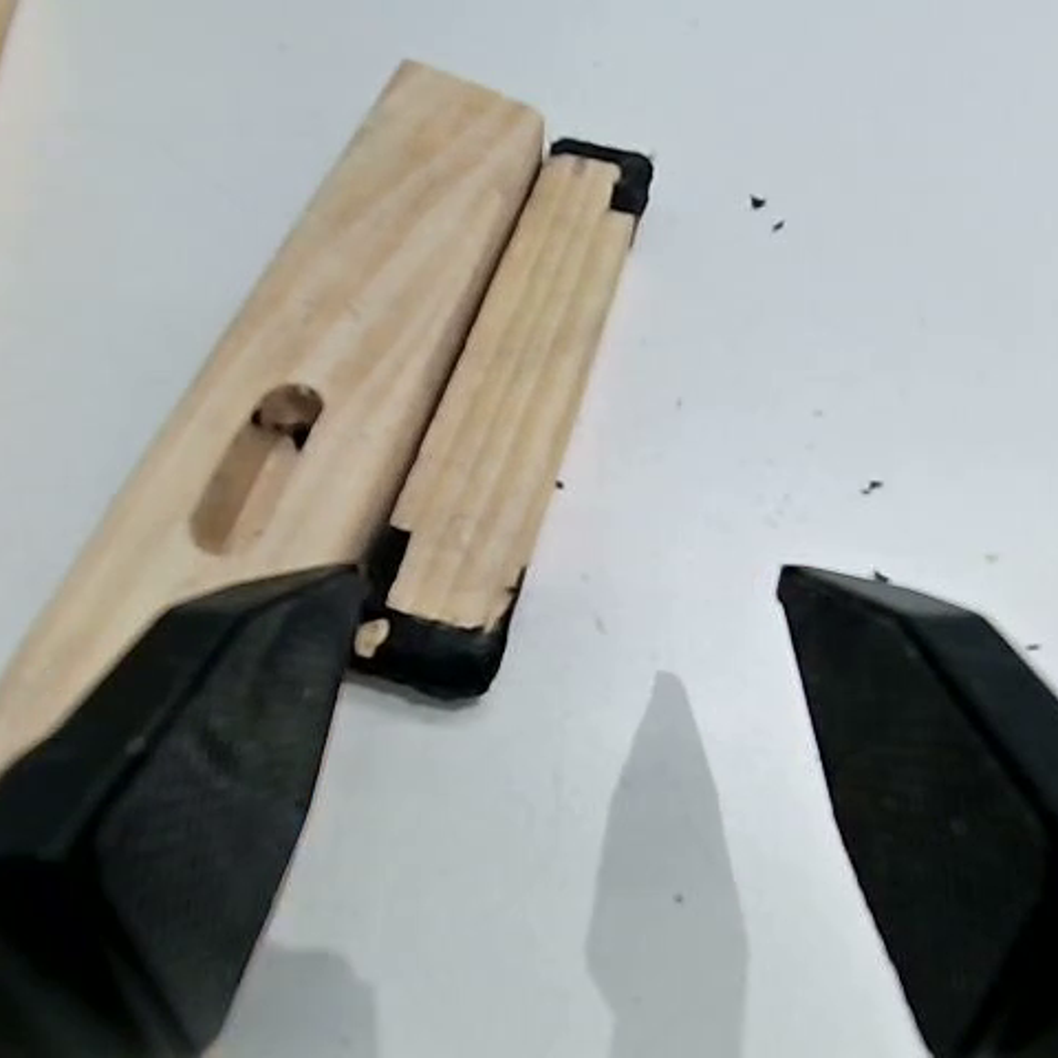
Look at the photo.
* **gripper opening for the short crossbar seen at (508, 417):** 2.5 centimetres.
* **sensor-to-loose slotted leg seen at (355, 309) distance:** 12.3 centimetres.
